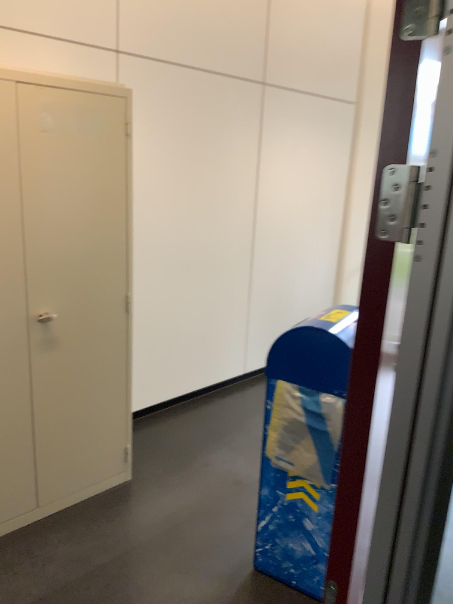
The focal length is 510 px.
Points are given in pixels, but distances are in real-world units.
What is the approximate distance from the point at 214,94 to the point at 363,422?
267cm

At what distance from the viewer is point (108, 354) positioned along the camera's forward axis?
2.40 m

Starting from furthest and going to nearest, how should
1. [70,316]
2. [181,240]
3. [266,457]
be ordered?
1. [181,240]
2. [70,316]
3. [266,457]

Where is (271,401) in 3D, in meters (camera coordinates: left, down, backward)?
(-0.17, 0.39, -1.89)

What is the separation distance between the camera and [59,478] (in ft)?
7.63

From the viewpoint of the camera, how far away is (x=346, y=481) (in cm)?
96

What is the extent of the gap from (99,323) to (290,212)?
6.55ft

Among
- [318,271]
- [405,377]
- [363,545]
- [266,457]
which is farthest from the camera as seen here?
[318,271]

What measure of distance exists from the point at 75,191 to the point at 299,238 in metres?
2.24

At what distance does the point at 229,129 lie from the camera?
10.7ft

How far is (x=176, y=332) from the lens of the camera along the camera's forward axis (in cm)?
331

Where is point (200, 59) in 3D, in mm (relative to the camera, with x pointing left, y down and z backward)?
(148, -1395, -2992)

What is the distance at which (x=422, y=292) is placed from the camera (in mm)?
792

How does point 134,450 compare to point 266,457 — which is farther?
point 134,450

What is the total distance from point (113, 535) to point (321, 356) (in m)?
1.26

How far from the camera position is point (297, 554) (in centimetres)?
196

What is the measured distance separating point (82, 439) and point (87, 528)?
1.28 feet

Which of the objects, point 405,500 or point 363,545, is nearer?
point 405,500

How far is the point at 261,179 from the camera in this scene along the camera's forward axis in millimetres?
3576

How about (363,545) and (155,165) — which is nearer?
(363,545)

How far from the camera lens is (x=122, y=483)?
8.36 feet

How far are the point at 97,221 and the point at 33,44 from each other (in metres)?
0.87

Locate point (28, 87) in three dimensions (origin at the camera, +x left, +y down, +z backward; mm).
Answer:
(736, -777, -1892)
